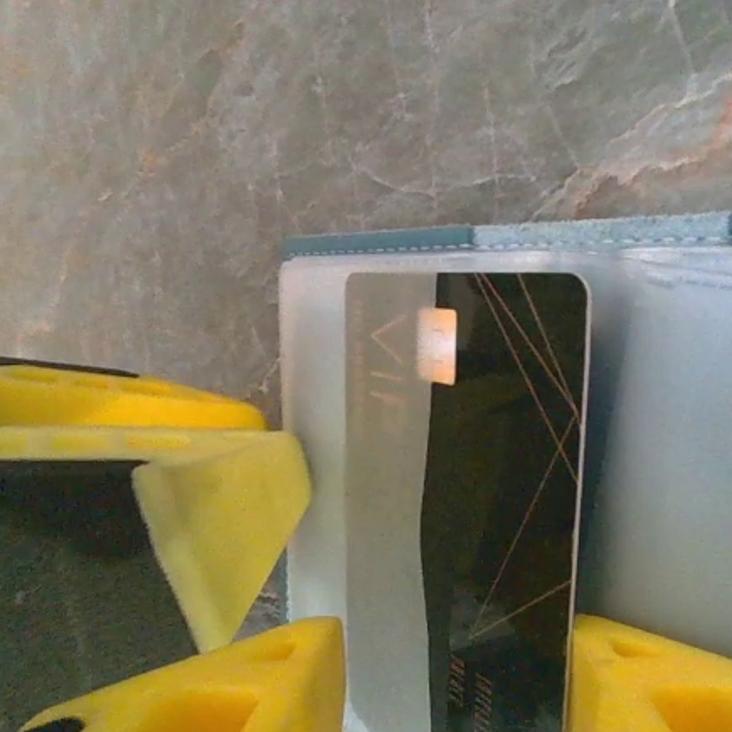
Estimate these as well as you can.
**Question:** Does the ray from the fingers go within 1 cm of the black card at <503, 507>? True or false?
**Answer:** False

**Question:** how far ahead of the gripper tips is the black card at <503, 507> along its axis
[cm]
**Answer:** 0.6

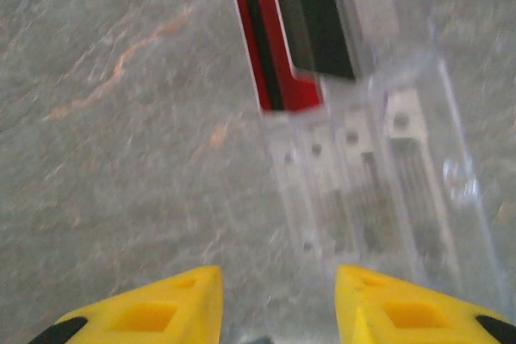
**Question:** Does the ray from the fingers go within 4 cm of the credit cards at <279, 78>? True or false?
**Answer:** True

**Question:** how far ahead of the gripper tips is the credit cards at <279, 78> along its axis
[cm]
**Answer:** 10.9

